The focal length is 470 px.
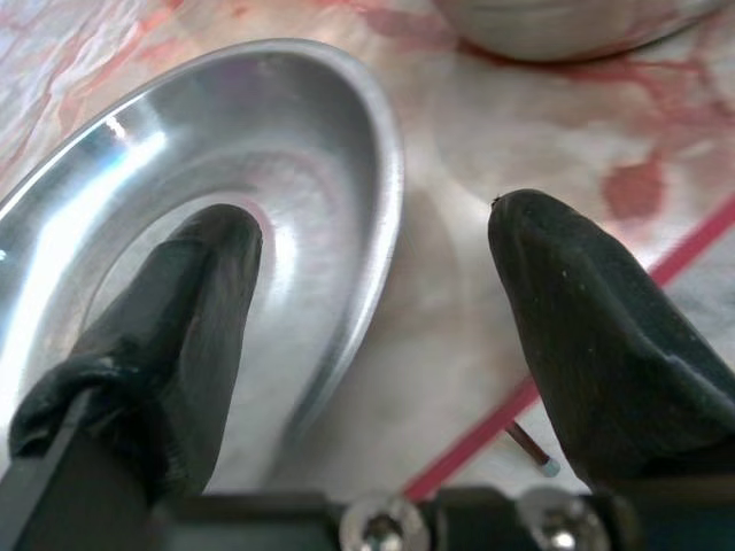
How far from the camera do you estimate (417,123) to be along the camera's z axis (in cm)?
15.8

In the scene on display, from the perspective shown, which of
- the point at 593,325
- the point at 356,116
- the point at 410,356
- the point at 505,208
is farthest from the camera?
the point at 356,116

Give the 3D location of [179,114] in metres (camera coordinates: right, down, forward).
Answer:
(-0.076, -0.063, 0.189)

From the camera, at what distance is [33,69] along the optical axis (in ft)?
1.242

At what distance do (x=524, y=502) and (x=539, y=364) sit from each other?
2.9 centimetres

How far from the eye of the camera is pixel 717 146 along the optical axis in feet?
0.371

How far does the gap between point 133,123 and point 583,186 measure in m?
0.174

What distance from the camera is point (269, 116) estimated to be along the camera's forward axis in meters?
0.172

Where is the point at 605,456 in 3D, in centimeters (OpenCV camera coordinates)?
(3.3, 2.6, 6.4)

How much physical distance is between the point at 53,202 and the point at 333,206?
12.7cm

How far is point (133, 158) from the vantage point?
0.194 meters

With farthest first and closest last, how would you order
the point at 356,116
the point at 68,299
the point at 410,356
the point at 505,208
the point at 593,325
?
the point at 68,299, the point at 356,116, the point at 410,356, the point at 505,208, the point at 593,325

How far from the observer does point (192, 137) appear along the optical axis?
0.620 ft

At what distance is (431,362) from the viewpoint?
0.112 metres

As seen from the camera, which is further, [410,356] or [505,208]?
[410,356]

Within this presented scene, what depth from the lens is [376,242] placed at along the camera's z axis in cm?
10.2

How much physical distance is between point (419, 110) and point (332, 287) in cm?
7.2

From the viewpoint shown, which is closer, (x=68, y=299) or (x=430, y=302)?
(x=430, y=302)

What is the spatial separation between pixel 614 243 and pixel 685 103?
80mm

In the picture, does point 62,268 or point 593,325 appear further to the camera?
point 62,268

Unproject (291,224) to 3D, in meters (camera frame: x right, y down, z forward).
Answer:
(-0.025, -0.015, 0.154)

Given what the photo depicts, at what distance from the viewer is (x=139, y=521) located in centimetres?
6.8

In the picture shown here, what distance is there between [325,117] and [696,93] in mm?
105
